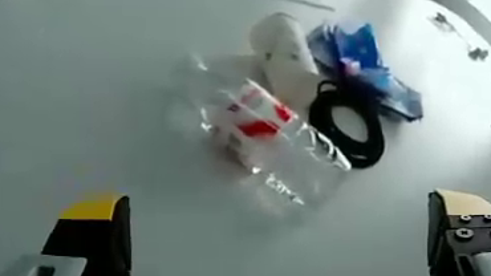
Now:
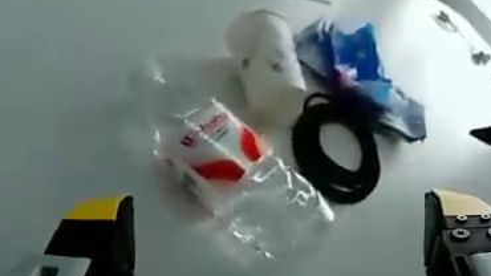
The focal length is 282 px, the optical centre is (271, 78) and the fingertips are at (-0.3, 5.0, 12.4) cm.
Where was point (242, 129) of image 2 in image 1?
[275, 102]
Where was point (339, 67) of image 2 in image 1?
[343, 59]
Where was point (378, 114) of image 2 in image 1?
[380, 98]
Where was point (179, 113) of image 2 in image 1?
[223, 89]
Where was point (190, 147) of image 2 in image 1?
[236, 113]
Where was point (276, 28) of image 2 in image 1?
[291, 27]
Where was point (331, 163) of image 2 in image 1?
[342, 135]
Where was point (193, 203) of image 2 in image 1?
[234, 165]
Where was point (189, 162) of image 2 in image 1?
[236, 124]
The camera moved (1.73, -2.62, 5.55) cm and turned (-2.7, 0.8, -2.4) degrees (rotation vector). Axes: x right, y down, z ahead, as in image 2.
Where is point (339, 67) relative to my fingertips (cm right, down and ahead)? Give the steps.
In image 1: (343, 59)
Lens distortion: small
With the camera's turn undone = (343, 59) rotated by (2.7, -0.8, 2.4) degrees = (340, 49)
Parallax in y = 49 − 67 = -18 px
Pixels from centre = 49 − 78 = -29 px
Depth = (focal length × move down − pixels from centre × move ahead) ÷ parallax = (282 × (-2.62) − (-29) × 5.55) ÷ (-18) = (-738.84 − (-160.95)) ÷ (-18) = -577.89 ÷ (-18) = 32.1 cm
Right of the camera ≈ 7.9 cm
Down from the camera ≈ -1.4 cm
From the fingertips = (right, down, depth) − fingertips = (7.9, -1.4, 32.1) − (-0.3, 5.0, 12.4) = (8.2, -6.4, 19.7) cm
Between the fingers? no
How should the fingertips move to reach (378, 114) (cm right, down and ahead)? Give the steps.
In image 1: (380, 98)
Lens distortion: small
With the camera's turn undone = (380, 98) rotated by (2.7, -0.8, 2.4) degrees = (375, 89)
Parallax in y = 89 − 114 = -25 px
Pixels from centre = 89 − 78 = 11 px
Depth = (focal length × move down − pixels from centre × move ahead) ÷ parallax = (282 × (-2.62) − 11 × 5.55) ÷ (-25) = (-738.84 − 61.05) ÷ (-25) = -799.89 ÷ (-25) = 32.0 cm
Right of the camera ≈ 13.0 cm
Down from the camera ≈ 4.4 cm
From the fingertips = (right, down, depth) − fingertips = (13.0, 4.4, 32.0) − (-0.3, 5.0, 12.4) = (13.3, -0.6, 19.6) cm
Between the fingers? no
